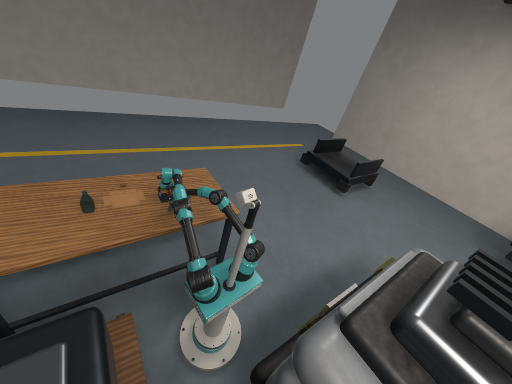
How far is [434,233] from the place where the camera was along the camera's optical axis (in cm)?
438.8

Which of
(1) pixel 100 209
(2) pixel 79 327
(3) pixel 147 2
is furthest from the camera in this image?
(3) pixel 147 2

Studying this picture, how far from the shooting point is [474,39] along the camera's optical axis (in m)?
5.007

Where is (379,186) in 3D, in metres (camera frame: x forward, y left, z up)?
(5.659, -3.278, 0.146)

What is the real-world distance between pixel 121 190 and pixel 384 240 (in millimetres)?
4018

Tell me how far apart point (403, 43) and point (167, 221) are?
7969 mm

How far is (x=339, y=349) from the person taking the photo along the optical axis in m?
1.087

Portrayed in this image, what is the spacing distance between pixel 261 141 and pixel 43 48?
19.101 feet

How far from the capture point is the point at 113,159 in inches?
144.54

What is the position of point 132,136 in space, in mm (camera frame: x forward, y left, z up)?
(4487, 2599, 1168)

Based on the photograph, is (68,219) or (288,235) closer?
(68,219)

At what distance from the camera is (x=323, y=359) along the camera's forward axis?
3.415 ft

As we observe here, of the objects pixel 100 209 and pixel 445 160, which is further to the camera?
pixel 445 160

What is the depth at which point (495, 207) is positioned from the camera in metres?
5.142

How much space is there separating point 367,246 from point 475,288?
8.454ft

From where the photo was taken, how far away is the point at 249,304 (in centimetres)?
223.1

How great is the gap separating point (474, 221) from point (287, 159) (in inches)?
195.04

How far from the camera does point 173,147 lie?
4549 millimetres

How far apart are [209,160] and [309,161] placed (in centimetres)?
241.7

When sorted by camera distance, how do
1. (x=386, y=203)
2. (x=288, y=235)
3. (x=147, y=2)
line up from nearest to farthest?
(x=288, y=235)
(x=386, y=203)
(x=147, y=2)

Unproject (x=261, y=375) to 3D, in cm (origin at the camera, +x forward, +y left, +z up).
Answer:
(135.7, -3.5, -116.7)

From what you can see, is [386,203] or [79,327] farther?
[386,203]

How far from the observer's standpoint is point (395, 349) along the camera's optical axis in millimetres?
1068
